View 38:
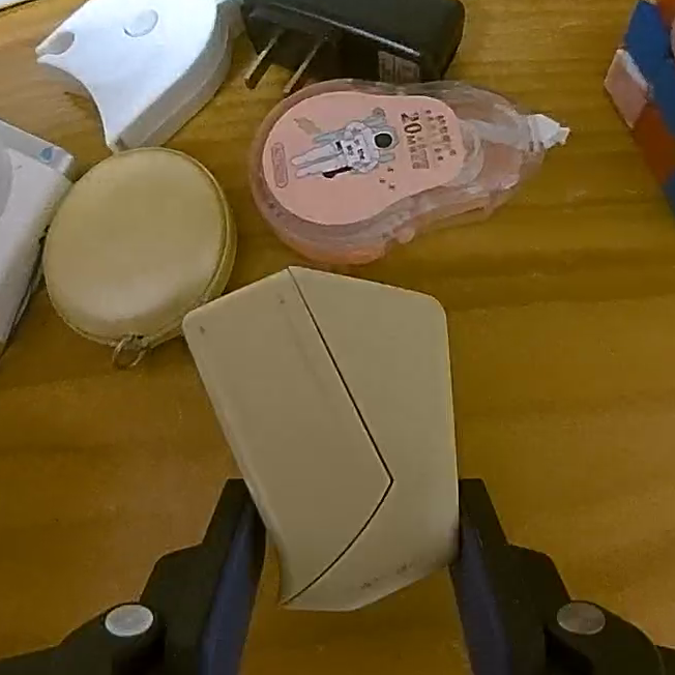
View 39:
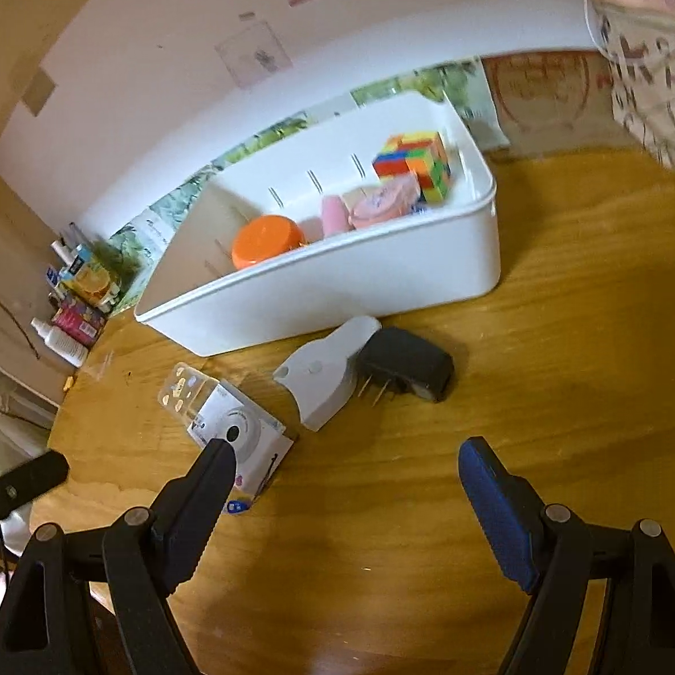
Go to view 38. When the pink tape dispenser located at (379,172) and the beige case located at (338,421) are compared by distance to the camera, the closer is the beige case.
